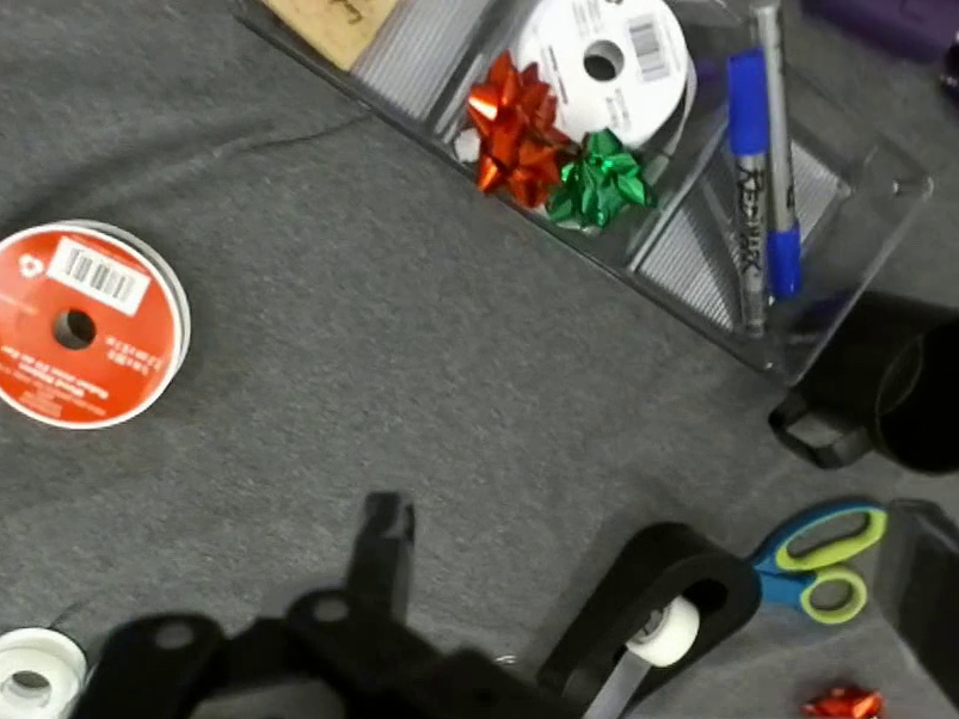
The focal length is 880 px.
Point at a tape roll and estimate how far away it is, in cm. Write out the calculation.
Pixel: (604, 45)
Endpoints: (540, 73), (690, 73)
Apparent size = 690 - 540 = 150 px
Actual size ≈ 7.4 cm
Depth = focal length · actual size / apparent size = 880 · 7.4 / 150 = 43.4 cm
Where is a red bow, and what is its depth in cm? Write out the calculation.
Pixel: (524, 145)
Endpoints: (508, 52), (530, 208)
Apparent size = √((530 - 508)² + (208 - 52)²) = 158 px
Actual size ≈ 6.9 cm
Depth = focal length · actual size / apparent size = 880 · 6.9 / 158 = 38.4 cm
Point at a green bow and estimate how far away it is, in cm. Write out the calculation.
Pixel: (604, 186)
Endpoints: (548, 202), (637, 162)
Apparent size = √((637 - 548)² + (202 - 162)²) = 98 px
Actual size ≈ 4.8 cm
Depth = focal length · actual size / apparent size = 880 · 4.8 / 98 = 43.1 cm
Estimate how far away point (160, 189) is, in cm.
43.6
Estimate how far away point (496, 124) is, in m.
0.381
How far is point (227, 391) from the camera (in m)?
0.474
